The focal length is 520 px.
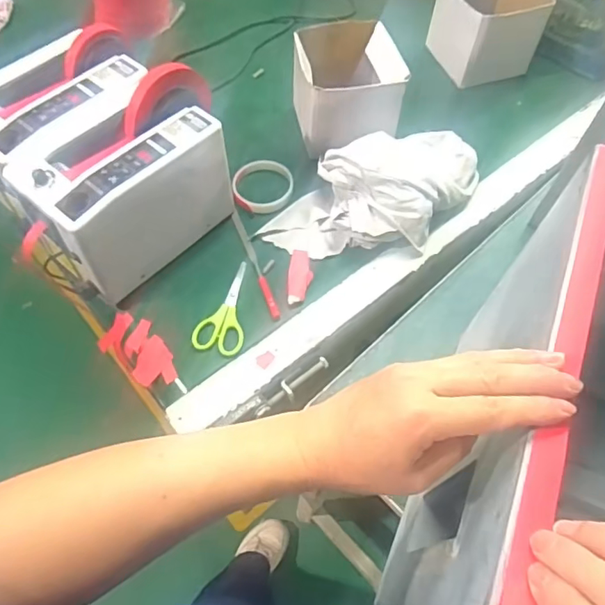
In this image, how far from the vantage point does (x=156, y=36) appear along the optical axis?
884 mm

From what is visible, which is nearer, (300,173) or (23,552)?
(23,552)

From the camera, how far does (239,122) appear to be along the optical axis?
2.559 feet

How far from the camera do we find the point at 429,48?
86.9 cm

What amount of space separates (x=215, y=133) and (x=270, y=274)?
0.177 meters

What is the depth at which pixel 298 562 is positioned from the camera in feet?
3.734

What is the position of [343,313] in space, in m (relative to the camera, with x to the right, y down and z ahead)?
(0.049, 0.013, 0.626)

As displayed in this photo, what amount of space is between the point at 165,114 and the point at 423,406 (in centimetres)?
49.2

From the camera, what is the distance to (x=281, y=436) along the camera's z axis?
0.903 ft

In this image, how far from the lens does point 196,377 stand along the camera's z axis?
1.929 feet

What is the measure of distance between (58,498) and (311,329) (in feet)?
1.296

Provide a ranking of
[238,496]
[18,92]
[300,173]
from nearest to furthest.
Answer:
1. [238,496]
2. [18,92]
3. [300,173]

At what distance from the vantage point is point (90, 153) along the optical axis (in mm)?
596

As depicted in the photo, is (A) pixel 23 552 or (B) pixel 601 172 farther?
(B) pixel 601 172

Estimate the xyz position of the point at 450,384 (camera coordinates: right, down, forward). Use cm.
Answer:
(7.2, 4.0, 25.5)

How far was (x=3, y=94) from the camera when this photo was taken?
0.624 metres

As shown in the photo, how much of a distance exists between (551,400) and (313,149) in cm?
57.5

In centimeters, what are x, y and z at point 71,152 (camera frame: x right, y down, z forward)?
(-25.8, -16.7, 58.5)

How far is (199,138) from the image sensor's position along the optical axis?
58.5cm

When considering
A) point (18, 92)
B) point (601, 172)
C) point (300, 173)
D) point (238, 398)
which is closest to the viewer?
point (601, 172)

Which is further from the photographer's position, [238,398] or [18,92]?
[18,92]

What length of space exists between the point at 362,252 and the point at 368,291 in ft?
0.201

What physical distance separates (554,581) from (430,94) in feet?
2.527
